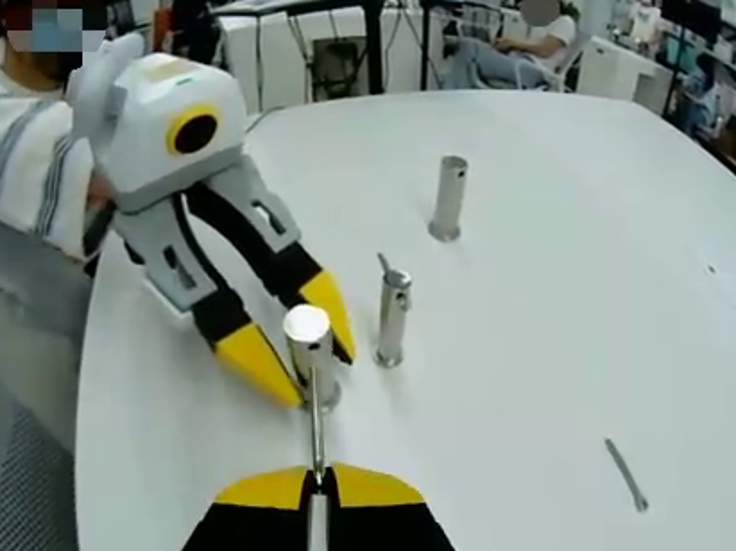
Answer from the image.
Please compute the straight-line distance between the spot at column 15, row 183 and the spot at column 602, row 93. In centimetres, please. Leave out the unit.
358.0
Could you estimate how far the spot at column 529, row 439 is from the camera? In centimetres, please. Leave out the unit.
18.2
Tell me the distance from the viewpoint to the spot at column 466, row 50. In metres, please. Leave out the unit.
1.764
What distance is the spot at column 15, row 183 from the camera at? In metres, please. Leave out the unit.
0.168
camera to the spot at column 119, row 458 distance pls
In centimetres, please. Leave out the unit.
15.9
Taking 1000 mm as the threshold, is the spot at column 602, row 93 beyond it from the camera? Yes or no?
yes
